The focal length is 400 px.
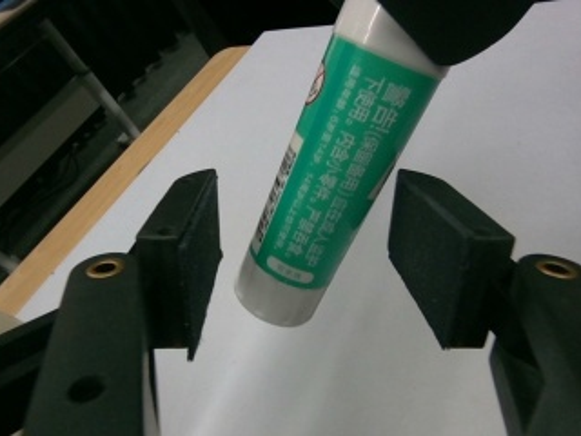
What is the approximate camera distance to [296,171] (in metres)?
0.087

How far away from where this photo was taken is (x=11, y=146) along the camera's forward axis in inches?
57.38

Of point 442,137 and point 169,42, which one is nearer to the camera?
point 442,137

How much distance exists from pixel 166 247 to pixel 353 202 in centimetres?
4.1

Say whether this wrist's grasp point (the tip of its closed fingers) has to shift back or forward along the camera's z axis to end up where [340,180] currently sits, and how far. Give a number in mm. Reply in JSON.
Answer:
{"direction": "back", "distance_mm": 27}

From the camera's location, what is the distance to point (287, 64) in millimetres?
455

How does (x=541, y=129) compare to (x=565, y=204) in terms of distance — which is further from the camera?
(x=541, y=129)

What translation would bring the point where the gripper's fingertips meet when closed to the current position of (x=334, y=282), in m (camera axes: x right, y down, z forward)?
(0.022, 0.039, 0.143)

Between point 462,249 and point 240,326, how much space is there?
0.205 meters

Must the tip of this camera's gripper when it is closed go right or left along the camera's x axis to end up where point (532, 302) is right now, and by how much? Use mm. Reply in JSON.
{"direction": "right", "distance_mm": 35}

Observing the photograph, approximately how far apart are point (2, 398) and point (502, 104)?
13.11 inches

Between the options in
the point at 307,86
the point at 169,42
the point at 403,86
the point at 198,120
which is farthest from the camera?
the point at 169,42

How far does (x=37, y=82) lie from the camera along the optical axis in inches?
71.21

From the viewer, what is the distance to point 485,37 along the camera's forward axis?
0.212 feet

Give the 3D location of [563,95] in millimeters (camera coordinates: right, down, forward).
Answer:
(192, -86, 282)

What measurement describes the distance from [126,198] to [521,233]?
35.0cm

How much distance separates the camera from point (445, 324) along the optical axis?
0.084 m

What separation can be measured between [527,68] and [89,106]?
176.3cm

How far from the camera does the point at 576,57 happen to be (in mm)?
300

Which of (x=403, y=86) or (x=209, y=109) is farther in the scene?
(x=209, y=109)

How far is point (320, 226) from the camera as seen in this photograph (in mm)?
93

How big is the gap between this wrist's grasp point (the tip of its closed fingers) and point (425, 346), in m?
0.136

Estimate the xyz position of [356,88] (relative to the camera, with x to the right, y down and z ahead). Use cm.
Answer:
(1.4, -2.8, 8.4)

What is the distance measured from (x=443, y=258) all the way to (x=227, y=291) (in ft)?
0.715

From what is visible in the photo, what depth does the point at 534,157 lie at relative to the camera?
0.259m

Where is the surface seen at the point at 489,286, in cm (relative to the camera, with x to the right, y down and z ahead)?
(4.0, 1.4, 8.0)

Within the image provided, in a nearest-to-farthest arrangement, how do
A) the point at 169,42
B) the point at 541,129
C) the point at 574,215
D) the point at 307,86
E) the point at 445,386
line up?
the point at 445,386 < the point at 574,215 < the point at 541,129 < the point at 307,86 < the point at 169,42
